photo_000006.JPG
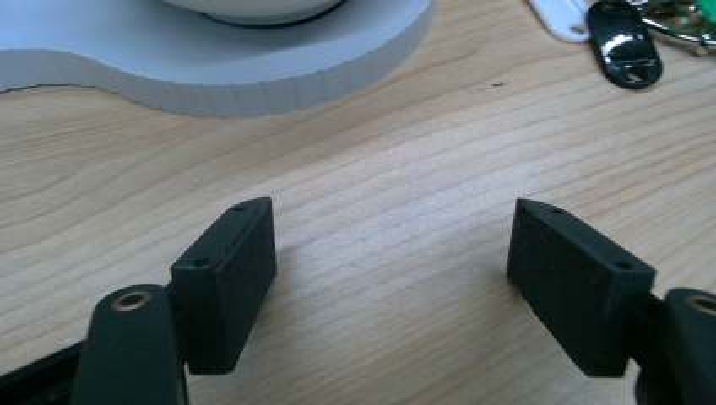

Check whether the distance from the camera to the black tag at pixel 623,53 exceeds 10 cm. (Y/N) Y
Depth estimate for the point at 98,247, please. 10.8 cm
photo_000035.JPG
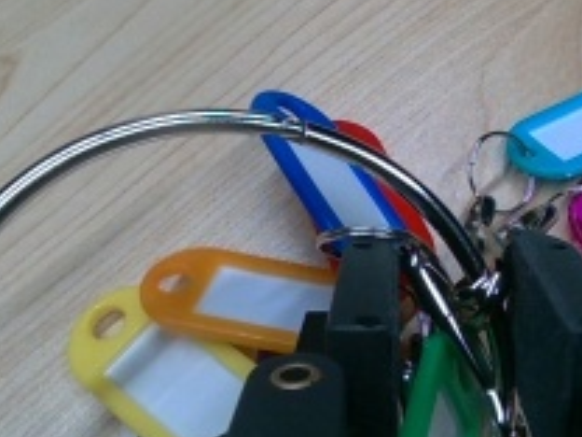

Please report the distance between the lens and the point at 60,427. 11.7 cm
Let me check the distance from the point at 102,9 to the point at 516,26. 10.9 cm
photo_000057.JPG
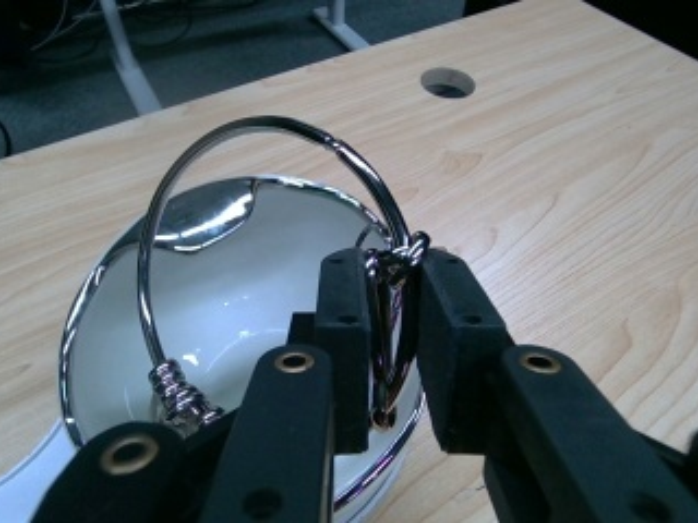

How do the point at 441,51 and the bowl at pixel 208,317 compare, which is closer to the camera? the bowl at pixel 208,317
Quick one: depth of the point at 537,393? 6.4 cm
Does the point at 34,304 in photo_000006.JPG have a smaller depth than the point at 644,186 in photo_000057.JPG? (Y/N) Y
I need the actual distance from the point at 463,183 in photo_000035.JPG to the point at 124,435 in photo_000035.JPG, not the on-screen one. 8.4 cm
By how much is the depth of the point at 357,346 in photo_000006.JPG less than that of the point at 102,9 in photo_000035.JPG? 7.8 cm
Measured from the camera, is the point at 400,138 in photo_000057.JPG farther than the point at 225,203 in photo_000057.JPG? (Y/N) Y
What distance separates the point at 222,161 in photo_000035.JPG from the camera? 14.3 cm
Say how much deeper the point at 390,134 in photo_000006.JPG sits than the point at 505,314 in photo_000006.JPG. 3.0 cm
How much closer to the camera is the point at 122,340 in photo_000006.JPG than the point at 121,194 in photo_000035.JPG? 8.9 cm
